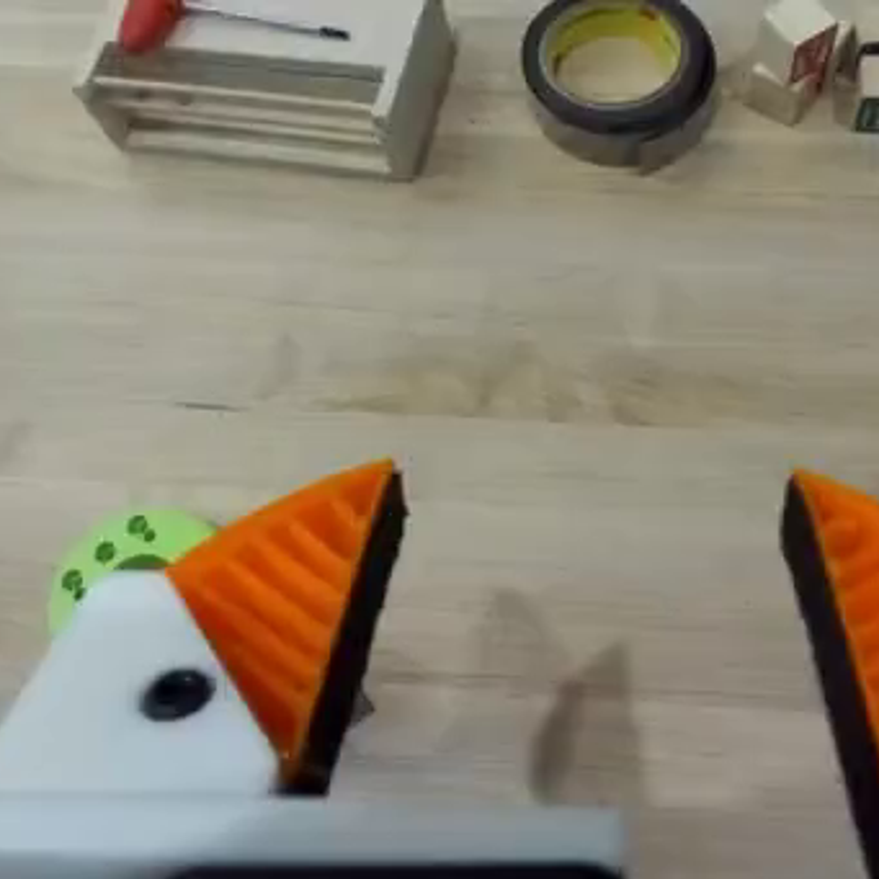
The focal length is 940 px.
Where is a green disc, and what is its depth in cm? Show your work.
Pixel: (140, 540)
Edge pixels: (50, 597), (183, 513)
Size in the image = √((183 − 50)² + (597 − 513)²) = 157 px
Real size ≈ 7.1 cm
Depth = focal length × real size ÷ size in the image = 940 × 7.1 ÷ 157 = 42.5 cm
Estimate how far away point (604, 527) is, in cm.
46.3
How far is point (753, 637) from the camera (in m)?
0.44
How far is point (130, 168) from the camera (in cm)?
56.3
